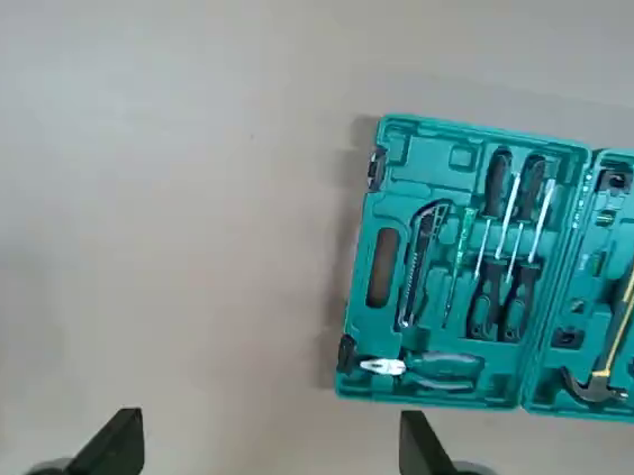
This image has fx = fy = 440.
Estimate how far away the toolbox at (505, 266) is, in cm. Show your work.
Physical span ≈ 35.7 cm
Edges: (494, 409), (516, 132)
Span in the image = √((516 − 494)² + (409 − 132)²) = 278 px
Depth = focal length × physical span ÷ span in the image = 440 × 35.7 ÷ 278 = 56.5 cm
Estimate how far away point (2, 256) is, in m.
0.52
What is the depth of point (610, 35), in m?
0.50
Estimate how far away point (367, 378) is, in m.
0.57
